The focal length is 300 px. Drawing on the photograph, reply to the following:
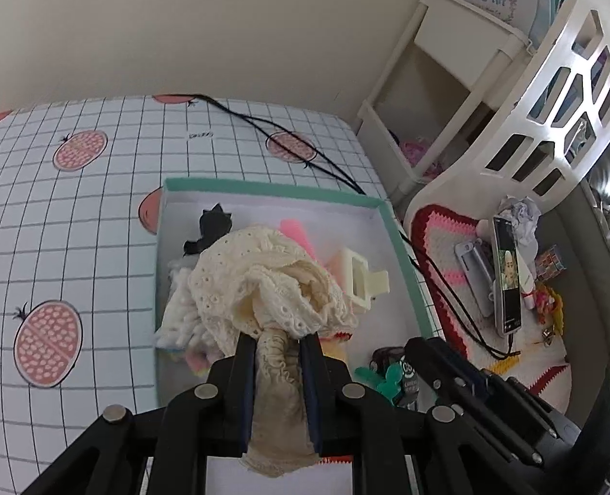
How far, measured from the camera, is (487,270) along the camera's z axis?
14.22 inches

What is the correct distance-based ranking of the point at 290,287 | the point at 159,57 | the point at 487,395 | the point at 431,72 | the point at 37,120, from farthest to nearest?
the point at 431,72, the point at 159,57, the point at 37,120, the point at 487,395, the point at 290,287

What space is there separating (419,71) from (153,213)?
53.7cm

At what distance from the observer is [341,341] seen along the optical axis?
0.731 ft

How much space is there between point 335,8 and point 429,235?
1.212ft

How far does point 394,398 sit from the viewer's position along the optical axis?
0.202m

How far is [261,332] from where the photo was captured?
0.104 meters

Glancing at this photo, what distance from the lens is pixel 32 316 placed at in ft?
0.492

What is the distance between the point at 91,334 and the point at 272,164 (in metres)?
0.254

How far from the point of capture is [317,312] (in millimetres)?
110

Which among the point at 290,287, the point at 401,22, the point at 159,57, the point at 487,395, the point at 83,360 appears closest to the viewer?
the point at 290,287

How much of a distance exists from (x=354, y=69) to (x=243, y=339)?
0.515 metres

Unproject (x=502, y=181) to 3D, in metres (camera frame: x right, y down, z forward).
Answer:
(0.293, -0.098, 0.359)

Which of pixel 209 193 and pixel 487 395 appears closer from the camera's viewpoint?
pixel 487 395

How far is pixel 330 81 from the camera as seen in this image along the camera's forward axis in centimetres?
47.5

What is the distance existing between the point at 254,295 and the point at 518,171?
0.457 meters

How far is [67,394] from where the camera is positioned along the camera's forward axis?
13.7cm

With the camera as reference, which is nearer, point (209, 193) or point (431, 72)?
point (209, 193)

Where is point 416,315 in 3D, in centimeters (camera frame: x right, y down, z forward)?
(10.8, 6.3, 26.4)

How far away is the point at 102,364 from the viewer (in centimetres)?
16.0

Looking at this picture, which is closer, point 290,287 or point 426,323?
point 290,287

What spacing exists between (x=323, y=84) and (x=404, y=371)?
47.3 cm

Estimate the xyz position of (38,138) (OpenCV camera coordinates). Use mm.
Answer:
(-310, -137, 228)
